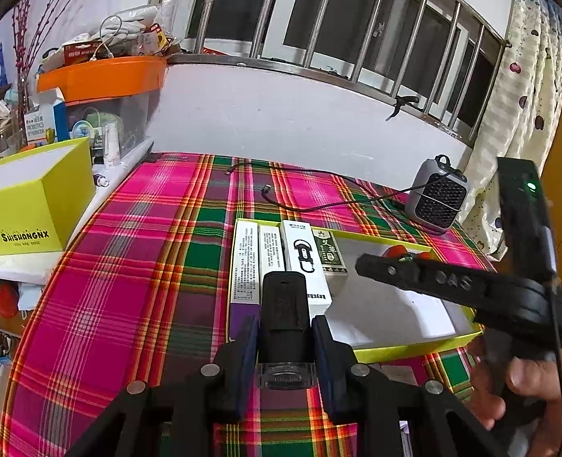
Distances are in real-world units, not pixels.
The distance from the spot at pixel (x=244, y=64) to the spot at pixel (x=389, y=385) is 67.7 centimeters.
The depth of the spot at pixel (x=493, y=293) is 7.8 centimeters.
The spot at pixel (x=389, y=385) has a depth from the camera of 6.1 centimeters.
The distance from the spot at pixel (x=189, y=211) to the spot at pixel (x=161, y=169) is 15.8 centimeters.
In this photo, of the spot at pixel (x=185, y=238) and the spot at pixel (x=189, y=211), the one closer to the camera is the spot at pixel (x=185, y=238).
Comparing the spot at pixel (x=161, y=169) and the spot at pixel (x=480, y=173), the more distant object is the spot at pixel (x=480, y=173).
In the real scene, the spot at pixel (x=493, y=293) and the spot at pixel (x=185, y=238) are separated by 29.1 centimeters, point to point.
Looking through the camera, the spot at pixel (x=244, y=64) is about 53.2 centimeters away.
